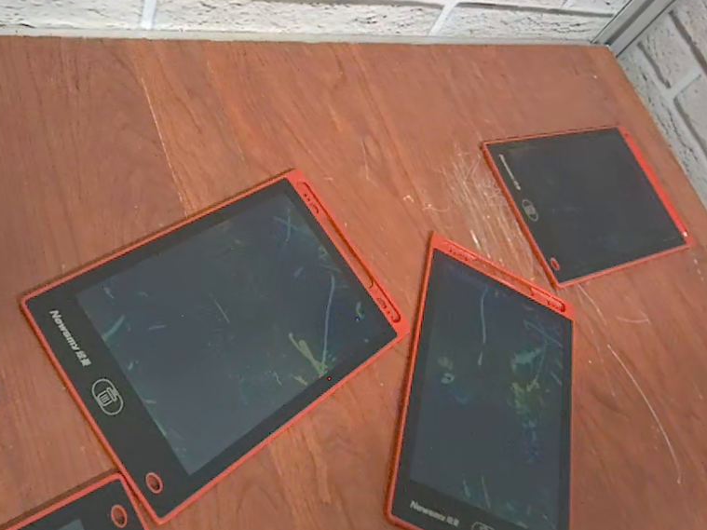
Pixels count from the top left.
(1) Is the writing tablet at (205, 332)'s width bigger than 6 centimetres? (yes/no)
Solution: Yes.
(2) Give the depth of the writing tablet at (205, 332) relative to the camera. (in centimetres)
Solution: 39.5 centimetres.
